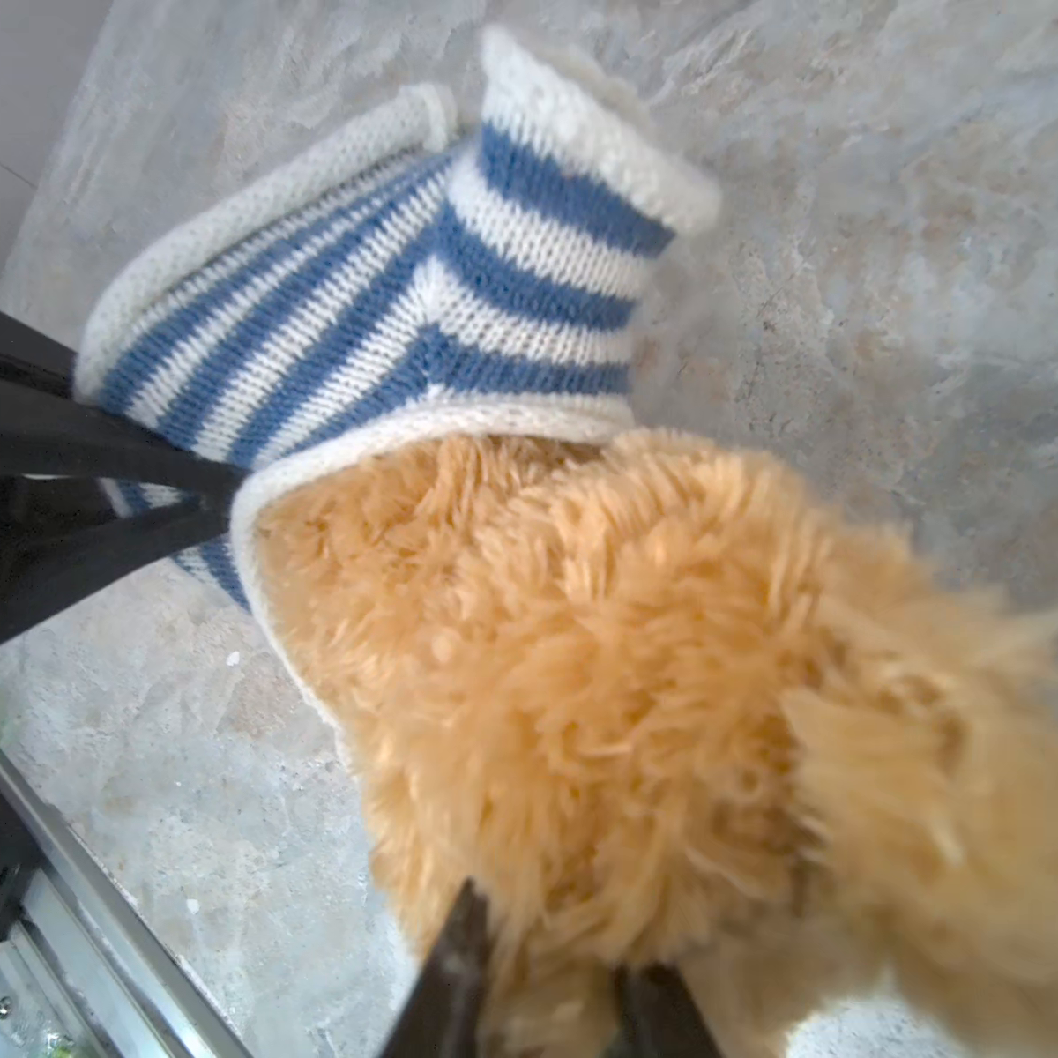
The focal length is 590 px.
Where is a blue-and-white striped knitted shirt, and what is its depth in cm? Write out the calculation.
Location: (415, 310)
Opposite edges: (203, 456), (669, 158)
Span in pixels = √((669 - 203)² + (456 - 158)²) = 553 px
True span ≈ 11.1 cm
Depth = focal length × true span / span in pixels = 590 × 11.1 / 553 = 11.8 cm
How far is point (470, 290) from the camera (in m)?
0.111
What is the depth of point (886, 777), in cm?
6.4
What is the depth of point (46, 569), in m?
0.135
